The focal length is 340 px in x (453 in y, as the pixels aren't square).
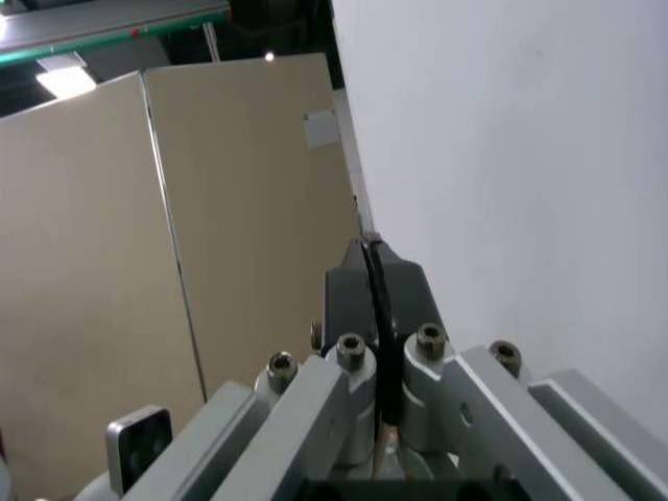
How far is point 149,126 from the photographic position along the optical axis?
2171mm

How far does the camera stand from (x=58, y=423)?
2102 millimetres

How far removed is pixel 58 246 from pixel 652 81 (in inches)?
105.82

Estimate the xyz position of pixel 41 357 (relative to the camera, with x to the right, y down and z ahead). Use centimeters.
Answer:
(-180.1, 48.8, 209.2)

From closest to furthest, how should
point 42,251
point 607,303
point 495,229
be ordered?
1. point 607,303
2. point 495,229
3. point 42,251

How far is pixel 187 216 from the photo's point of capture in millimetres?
2194

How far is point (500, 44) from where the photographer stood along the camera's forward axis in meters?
0.37

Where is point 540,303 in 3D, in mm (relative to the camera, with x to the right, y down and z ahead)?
(245, 44, 391)

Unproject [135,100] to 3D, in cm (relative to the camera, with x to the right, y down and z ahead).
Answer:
(-125.3, -73.6, 216.4)

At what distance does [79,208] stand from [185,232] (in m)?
0.66

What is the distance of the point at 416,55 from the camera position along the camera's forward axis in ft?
1.78

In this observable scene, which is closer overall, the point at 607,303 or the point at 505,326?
the point at 607,303

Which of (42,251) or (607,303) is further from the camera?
(42,251)

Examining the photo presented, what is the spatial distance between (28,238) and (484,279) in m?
2.65

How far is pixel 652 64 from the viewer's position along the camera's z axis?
241 millimetres

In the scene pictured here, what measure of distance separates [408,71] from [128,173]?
2.12 meters

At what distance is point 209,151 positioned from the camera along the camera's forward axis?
88.87 inches

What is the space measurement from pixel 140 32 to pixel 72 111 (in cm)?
173.5

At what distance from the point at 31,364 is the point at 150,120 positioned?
1.36 m

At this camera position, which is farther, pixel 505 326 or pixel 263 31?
pixel 263 31

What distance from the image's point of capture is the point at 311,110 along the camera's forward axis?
8.144ft

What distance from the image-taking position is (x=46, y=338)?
82.46 inches

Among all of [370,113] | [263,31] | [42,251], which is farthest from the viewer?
[263,31]
